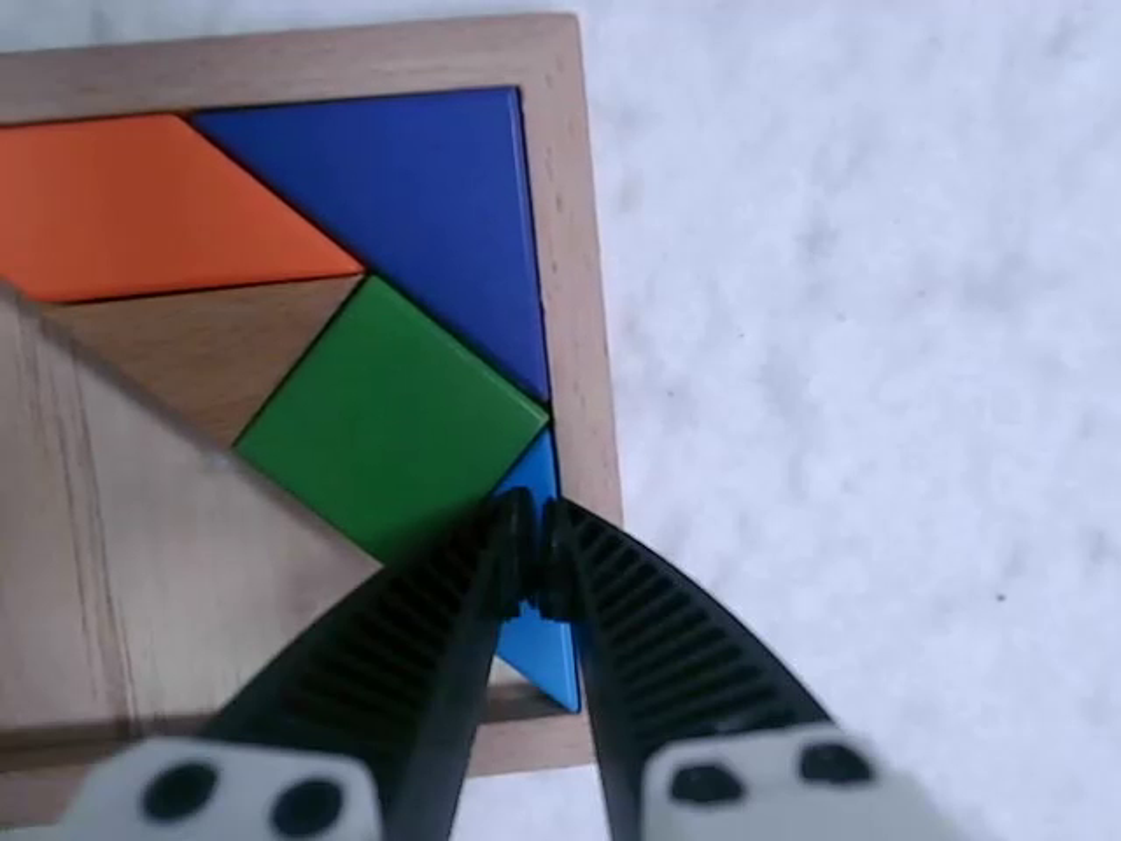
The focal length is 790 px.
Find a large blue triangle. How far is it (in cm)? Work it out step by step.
Pixel: (419, 195)
Edges: (366, 265), (510, 88)
Size in the image = √((510 - 366)² + (265 - 88)²) = 228 px
True size ≈ 3.6 cm
Distance from the camera = focal length · true size / size in the image = 790 · 3.6 / 228 = 12.5 cm
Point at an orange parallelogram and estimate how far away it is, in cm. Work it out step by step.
Pixel: (142, 202)
Edges: (166, 114), (183, 290)
Size in the image = √((183 - 166)² + (290 - 114)²) = 177 px
True size ≈ 2.6 cm
Distance from the camera = focal length · true size / size in the image = 790 · 2.6 / 177 = 11.6 cm
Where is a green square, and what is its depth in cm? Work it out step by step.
Pixel: (393, 431)
Edges: (324, 517), (461, 344)
Size in the image = √((461 - 324)² + (517 - 344)²) = 221 px
True size ≈ 3.7 cm
Distance from the camera = focal length · true size / size in the image = 790 · 3.7 / 221 = 13.2 cm
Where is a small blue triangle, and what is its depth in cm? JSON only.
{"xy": [545, 638], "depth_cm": 13.6}
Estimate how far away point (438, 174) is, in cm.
12.5
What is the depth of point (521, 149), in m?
0.13
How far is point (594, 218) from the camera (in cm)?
12.9
